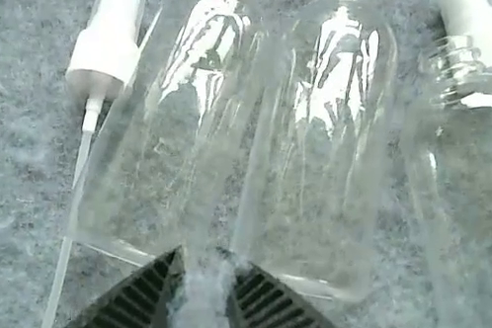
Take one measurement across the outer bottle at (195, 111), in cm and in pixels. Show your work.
Real size ≈ 4.3 cm
Edge pixels: (133, 89), (243, 129)
Size in the image = √((243 − 133)² + (129 − 89)²) = 117 px
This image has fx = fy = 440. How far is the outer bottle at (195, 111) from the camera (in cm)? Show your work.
Distance = focal length × real size / size in the image = 440 × 4.3 / 117 = 16.2 cm
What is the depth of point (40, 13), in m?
0.17
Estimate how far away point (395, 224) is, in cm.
16.0
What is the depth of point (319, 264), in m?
0.15
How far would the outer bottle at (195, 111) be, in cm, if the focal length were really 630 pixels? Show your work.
Distance = focal length × real size / size in the image = 630 × 4.3 / 117 = 23.2 cm
